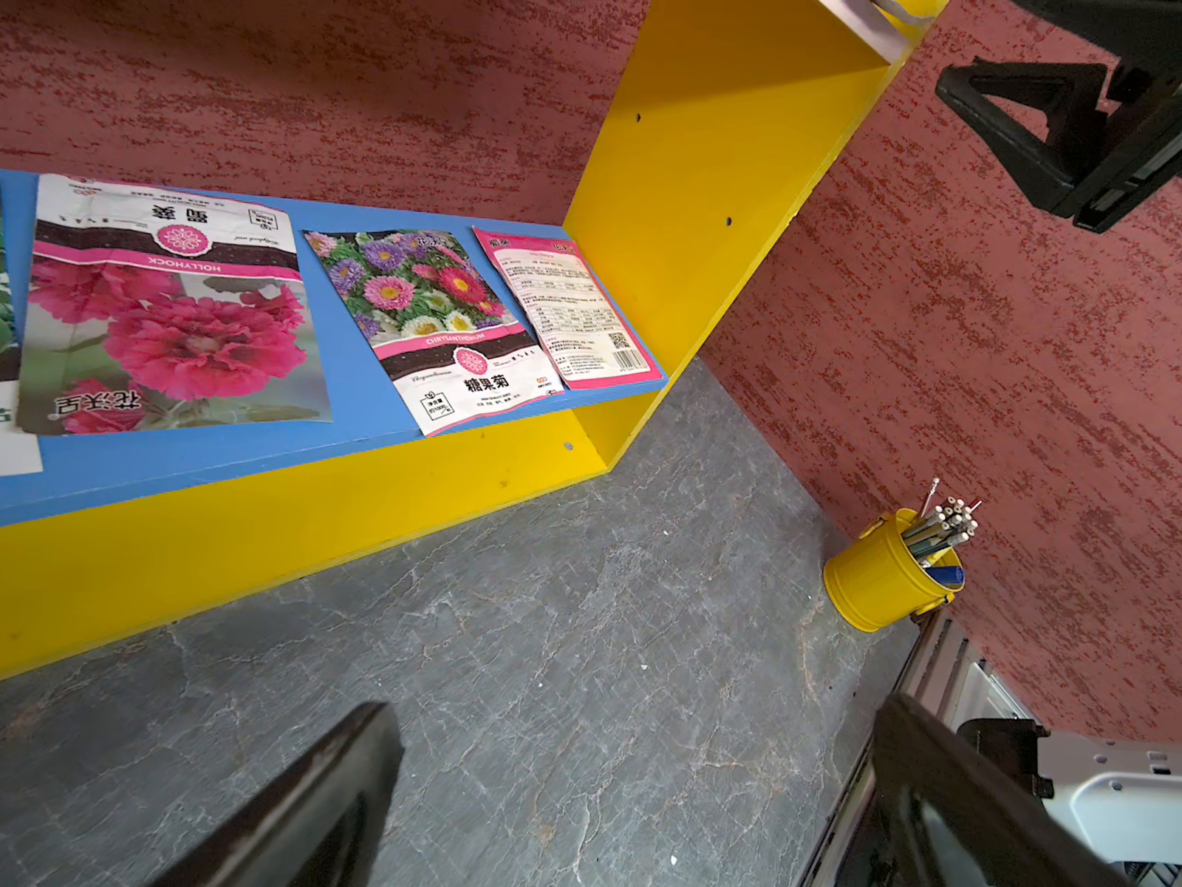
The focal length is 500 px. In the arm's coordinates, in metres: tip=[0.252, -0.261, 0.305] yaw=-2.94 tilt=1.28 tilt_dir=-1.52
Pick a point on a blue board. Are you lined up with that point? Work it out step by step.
Blue board: pixel (100, 469)
Spot straight below the gripper: (394, 881)
Gap right in the image ≈ -0.174 m
Gap up in the image ≈ 0.106 m
Image right, in the arm's axes = (cos(yaw), sin(yaw)) = (cos(-2.94), sin(-2.94)) = (-0.980, -0.200)
Image up, in the arm's axes = (-sin(yaw), cos(yaw)) = (0.200, -0.980)
Move = gap right × image right + gap up × image up = -0.174 × (-0.980, -0.200) + 0.106 × (0.200, -0.980) = (0.192, -0.069) m
New position = tip + move = (0.252, -0.261) + (0.192, -0.069) = (0.444, -0.330) m
Distance to move = √(0.192² + (-0.069)²) = 0.204 m
Lined up (within 0.02 m)? 0.204 ≥ 0.02, so no
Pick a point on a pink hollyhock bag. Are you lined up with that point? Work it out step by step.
Pink hollyhock bag: pixel (169, 334)
Spot straight below the gripper: (394, 881)
Gap right in the image ≈ -0.190 m
Gap up in the image ≈ 0.180 m
Image right, in the arm's axes = (cos(yaw), sin(yaw)) = (cos(-2.94), sin(-2.94)) = (-0.980, -0.200)
Image up, in the arm's axes = (-sin(yaw), cos(yaw)) = (0.200, -0.980)
Move = gap right × image right + gap up × image up = -0.190 × (-0.980, -0.200) + 0.180 × (0.200, -0.980) = (0.222, -0.138) m
New position = tip + move = (0.252, -0.261) + (0.222, -0.138) = (0.474, -0.399) m
Distance to move = √(0.222² + (-0.138)²) = 0.261 m
Lined up (within 0.02 m)? 0.261 ≥ 0.02, so no
